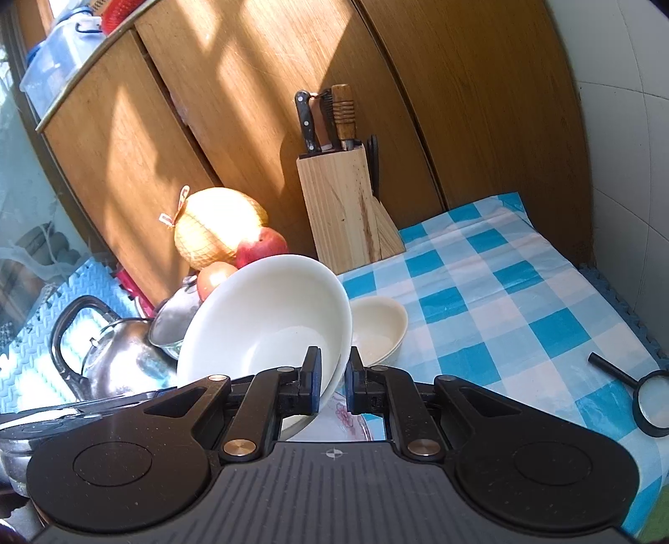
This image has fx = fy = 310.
From where this photo was taken, how far away is the small cream bowl located at (379,331)? A rough figure will do.

Roughly 38 centimeters from the viewpoint.

Please tell me the depth of the spot at (284,276) as seen from the camera. A rough figure will do.

The depth is 17 centimeters.

What's the depth to the kettle located at (121,360)? A rough figure will do.

46 centimeters.

Is the spot at (257,89) less than 100 centimeters away from where the picture was taken? True or false?

True.

